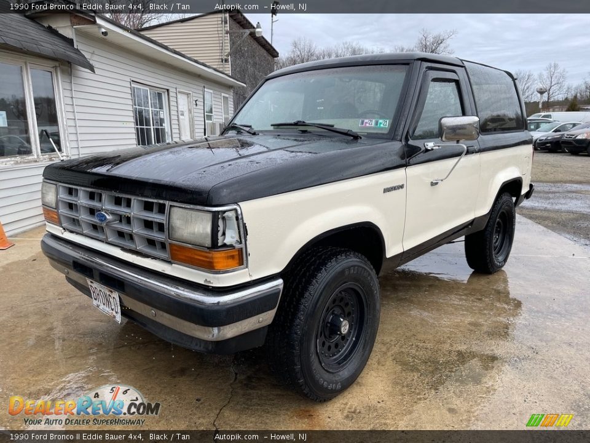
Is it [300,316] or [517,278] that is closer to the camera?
[300,316]

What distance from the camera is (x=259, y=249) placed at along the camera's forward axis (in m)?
1.88

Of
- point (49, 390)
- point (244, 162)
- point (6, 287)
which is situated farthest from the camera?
point (6, 287)

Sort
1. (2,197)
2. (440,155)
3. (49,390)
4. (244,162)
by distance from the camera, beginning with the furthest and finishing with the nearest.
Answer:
(2,197) > (440,155) > (49,390) > (244,162)

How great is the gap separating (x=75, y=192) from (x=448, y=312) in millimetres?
3055

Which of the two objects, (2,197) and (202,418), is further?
(2,197)

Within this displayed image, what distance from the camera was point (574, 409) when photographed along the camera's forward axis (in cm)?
235

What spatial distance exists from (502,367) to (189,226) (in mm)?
2306

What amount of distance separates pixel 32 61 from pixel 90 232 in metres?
5.12

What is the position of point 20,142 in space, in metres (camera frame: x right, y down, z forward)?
(-4.03, -1.16, 6.01)

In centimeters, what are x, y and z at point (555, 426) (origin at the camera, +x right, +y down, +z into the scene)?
(142, 112, 224)

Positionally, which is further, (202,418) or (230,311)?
(202,418)

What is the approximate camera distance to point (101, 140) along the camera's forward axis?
792 centimetres

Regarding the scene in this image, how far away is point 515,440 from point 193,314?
179cm

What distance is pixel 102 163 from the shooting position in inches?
95.4

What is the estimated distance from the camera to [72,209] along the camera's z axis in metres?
2.58

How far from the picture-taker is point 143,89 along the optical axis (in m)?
9.49

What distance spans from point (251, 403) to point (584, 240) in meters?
5.57

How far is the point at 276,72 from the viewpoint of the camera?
12.6 ft

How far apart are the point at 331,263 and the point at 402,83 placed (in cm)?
147

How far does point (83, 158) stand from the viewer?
269cm

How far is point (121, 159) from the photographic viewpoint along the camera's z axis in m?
2.47

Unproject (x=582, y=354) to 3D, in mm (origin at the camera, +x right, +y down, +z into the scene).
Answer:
(2049, 944, 2916)
